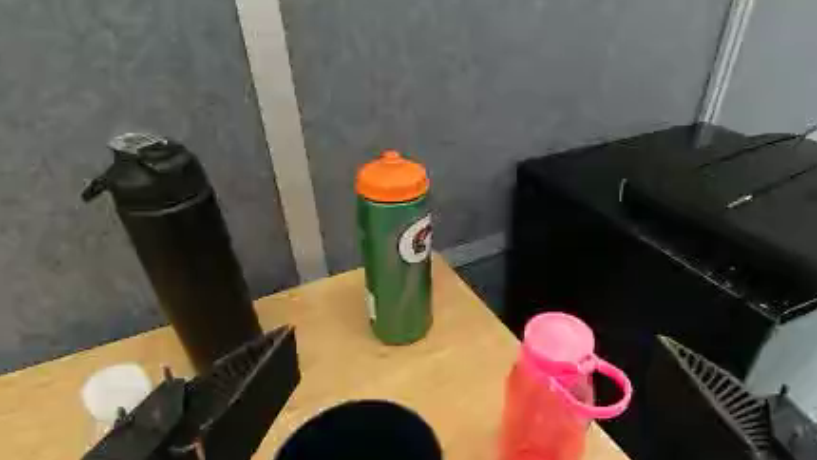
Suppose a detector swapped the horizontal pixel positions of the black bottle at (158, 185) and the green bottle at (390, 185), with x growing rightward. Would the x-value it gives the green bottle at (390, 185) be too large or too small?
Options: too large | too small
too small
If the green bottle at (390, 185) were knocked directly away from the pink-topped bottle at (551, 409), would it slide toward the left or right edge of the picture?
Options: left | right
left
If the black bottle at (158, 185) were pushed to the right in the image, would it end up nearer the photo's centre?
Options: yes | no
yes
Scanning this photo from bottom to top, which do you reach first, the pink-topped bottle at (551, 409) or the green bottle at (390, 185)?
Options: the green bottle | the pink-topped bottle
the pink-topped bottle
